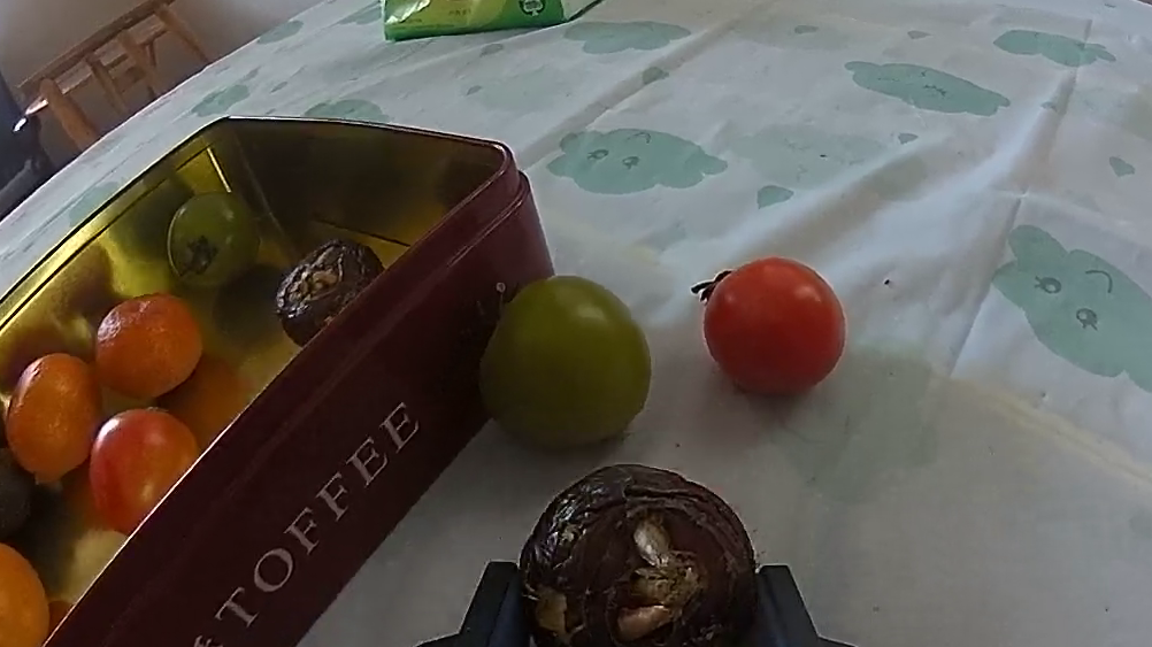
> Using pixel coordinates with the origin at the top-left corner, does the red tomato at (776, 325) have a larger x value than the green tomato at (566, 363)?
yes
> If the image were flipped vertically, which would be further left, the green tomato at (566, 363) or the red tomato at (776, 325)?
the green tomato
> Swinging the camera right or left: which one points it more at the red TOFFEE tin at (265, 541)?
left
